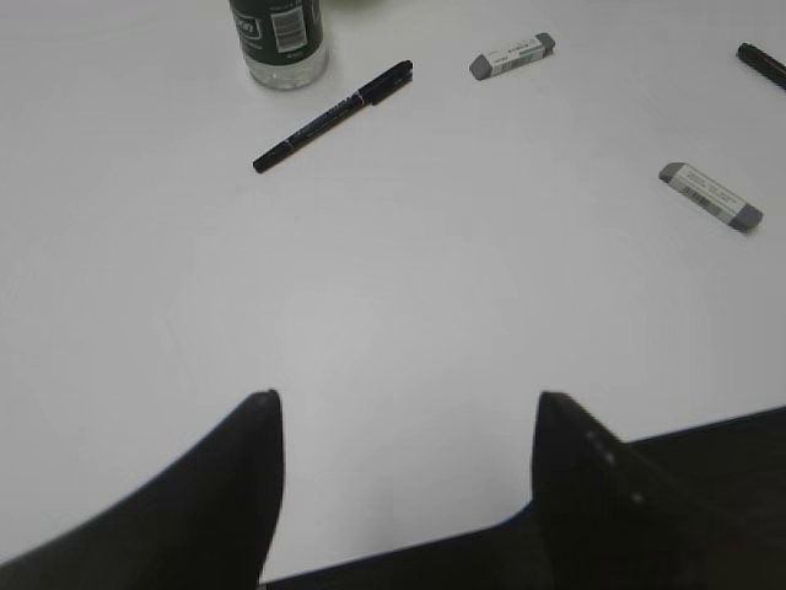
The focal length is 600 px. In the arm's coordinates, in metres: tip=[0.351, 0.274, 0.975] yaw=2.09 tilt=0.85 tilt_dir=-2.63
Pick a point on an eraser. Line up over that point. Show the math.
Eraser: at (710, 196)
Spot straight below the gripper: (394, 527)
Offset right in the image ≈ 0.201 m
Offset up in the image ≈ 0.200 m
Image right, in the arm's axes = (cos(yaw), sin(yaw)) = (cos(2.09), sin(2.09)) = (-0.496, 0.868)
Image up, in the arm's axes = (-sin(yaw), cos(yaw)) = (-0.868, -0.496)
Move = offset right * image right + offset up * image up = 0.201 * (-0.496, 0.868) + 0.200 * (-0.868, -0.496) = (-0.273, 0.075) m
New position = tip + move = (0.351, 0.274) + (-0.273, 0.075) = (0.078, 0.349) m
Length of the move = sqrt((-0.273)^2 + 0.075^2) = 0.283 m
Lined up before moving (within 0.02 m)? 0.283 >= 0.02, so no
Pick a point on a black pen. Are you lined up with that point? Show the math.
Black pen: at (397, 76)
Spot straight below the gripper: (394, 527)
Offset right in the image ≈ -0.001 m
Offset up in the image ≈ 0.304 m
Image right, in the arm's axes = (cos(yaw), sin(yaw)) = (cos(2.09), sin(2.09)) = (-0.496, 0.868)
Image up, in the arm's axes = (-sin(yaw), cos(yaw)) = (-0.868, -0.496)
Move = offset right * image right + offset up * image up = -0.001 * (-0.496, 0.868) + 0.304 * (-0.868, -0.496) = (-0.263, -0.152) m
New position = tip + move = (0.351, 0.274) + (-0.263, -0.152) = (0.088, 0.122) m
Length of the move = sqrt((-0.263)^2 + (-0.152)^2) = 0.304 m
Lined up (within 0.02 m)? 0.304 >= 0.02, so no
